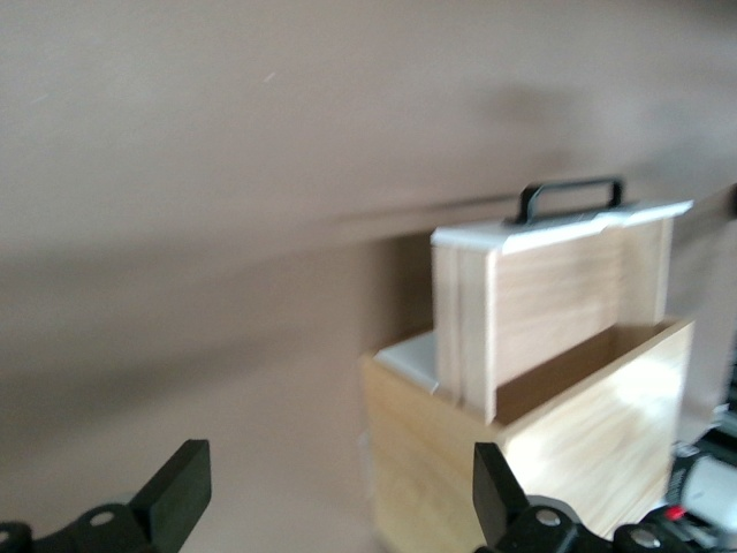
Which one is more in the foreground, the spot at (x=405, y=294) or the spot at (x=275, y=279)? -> The spot at (x=275, y=279)
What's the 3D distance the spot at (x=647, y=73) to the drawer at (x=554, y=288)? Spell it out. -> Forty-six centimetres
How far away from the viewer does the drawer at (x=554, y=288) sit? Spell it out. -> Fifty-three centimetres
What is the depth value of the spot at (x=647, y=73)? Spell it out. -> Seventy-two centimetres
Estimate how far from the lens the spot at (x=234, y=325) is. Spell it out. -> Forty-one centimetres
